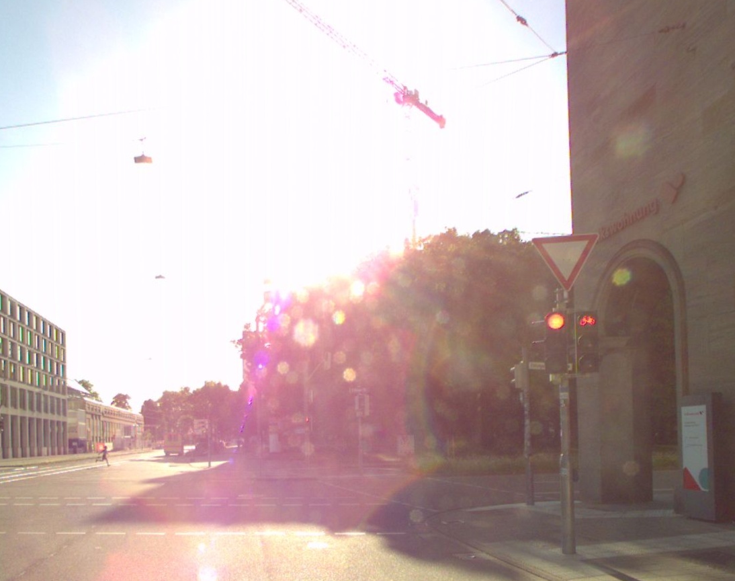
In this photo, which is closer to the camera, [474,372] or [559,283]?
[559,283]

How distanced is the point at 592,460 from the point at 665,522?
398 cm

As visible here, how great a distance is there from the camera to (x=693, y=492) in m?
11.0

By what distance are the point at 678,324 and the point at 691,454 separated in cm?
227

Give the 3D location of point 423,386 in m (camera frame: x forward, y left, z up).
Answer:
(43.23, -3.31, -6.17)

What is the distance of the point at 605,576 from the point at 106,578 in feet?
18.4

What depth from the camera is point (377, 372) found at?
4392 cm

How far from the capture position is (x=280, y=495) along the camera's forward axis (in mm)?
17676

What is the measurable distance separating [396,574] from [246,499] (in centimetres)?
1011

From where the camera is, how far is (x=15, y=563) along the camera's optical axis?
23.5 feet

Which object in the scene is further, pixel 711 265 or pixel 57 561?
pixel 711 265

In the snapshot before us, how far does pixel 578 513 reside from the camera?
494 inches

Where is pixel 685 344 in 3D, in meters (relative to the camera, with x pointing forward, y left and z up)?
(12.25, -5.13, -1.02)

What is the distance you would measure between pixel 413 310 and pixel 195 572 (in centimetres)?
3629

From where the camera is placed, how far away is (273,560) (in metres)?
8.03

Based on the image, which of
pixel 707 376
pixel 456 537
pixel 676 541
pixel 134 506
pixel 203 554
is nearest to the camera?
pixel 203 554

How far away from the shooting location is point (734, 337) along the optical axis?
1121 cm

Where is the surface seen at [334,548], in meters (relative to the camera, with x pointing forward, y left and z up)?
(9.14, 0.48, -3.67)

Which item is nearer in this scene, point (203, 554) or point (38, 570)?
point (38, 570)

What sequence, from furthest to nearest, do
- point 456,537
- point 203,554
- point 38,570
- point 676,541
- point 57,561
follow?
point 456,537 → point 676,541 → point 203,554 → point 57,561 → point 38,570

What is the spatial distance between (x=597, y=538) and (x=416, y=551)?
8.72ft

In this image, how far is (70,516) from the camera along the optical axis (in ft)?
40.5

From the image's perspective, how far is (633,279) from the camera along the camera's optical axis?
48.5 feet
